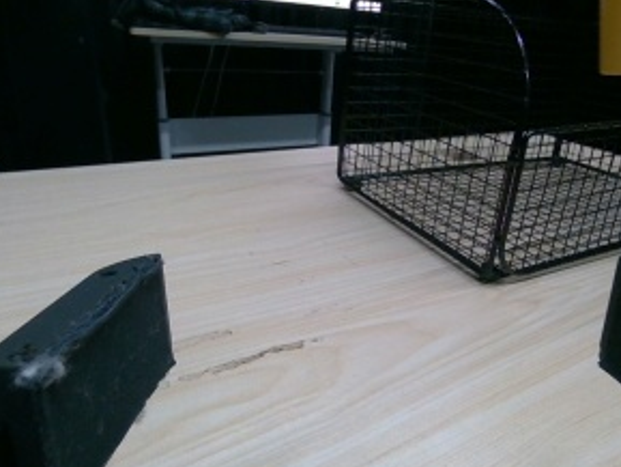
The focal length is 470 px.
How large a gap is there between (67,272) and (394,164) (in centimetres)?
35.3

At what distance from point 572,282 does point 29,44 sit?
70.00 inches

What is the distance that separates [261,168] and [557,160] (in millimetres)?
379

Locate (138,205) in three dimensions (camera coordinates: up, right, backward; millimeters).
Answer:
(23, -143, -402)

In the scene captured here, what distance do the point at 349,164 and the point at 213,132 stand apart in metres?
1.439

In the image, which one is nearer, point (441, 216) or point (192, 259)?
point (192, 259)

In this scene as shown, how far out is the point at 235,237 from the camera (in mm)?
352

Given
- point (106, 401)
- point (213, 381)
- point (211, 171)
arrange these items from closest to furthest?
point (106, 401) → point (213, 381) → point (211, 171)

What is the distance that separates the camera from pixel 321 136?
6.738 feet

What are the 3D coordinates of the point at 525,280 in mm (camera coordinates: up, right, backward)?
(-32, 145, -303)

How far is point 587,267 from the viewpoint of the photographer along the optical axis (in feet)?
1.059

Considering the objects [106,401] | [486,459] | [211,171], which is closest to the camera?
[106,401]

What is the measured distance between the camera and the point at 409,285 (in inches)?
11.65

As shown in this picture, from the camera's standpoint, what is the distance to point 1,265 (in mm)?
304

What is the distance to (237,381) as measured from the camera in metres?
0.214

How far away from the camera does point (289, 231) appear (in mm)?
367

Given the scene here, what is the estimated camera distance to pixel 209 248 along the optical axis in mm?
334

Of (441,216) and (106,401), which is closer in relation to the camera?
(106,401)

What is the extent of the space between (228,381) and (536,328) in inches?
6.69

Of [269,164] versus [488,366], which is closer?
[488,366]

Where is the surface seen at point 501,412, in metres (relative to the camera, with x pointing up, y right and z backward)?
(-0.078, 0.084, -0.197)

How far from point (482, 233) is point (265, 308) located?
194mm

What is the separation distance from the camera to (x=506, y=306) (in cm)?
27.5
